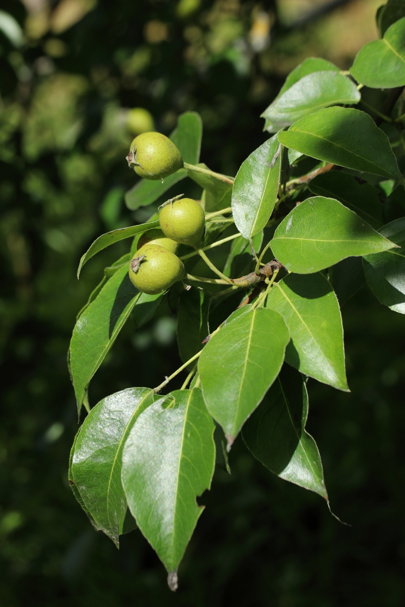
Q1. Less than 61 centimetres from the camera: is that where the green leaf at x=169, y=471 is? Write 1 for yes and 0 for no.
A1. 1

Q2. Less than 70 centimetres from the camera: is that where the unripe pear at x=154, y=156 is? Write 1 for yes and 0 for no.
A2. 1

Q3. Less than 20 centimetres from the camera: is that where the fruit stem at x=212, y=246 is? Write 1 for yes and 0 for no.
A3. 0

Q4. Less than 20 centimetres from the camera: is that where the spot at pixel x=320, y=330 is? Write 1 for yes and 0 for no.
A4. 0

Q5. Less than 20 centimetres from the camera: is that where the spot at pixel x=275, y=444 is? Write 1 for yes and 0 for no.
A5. 0

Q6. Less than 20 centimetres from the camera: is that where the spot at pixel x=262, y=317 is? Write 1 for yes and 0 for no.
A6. 0

